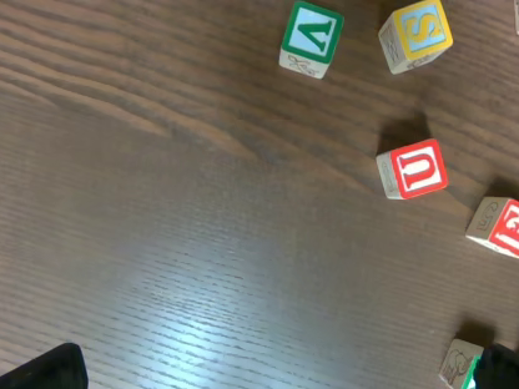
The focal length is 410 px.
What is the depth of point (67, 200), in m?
0.265
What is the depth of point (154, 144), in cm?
26.4
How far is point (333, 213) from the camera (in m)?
0.272
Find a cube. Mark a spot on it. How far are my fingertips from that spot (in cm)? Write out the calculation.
Where the fingertips would meet: at (273, 368), depth ≈ 9.5 cm
Cube: at (315, 23), depth ≈ 23.2 cm
Ahead = object depth − fingertip depth = 23.2 − 9.5 = 13.7 cm
Right of the fingertips ≈ 2.2 cm
Down from the fingertips ≈ -15.0 cm
Straight-line distance = √(ahead² + right² + down²) = √(13.7² + 2.2² + (-15.0)²) = 20.4 cm
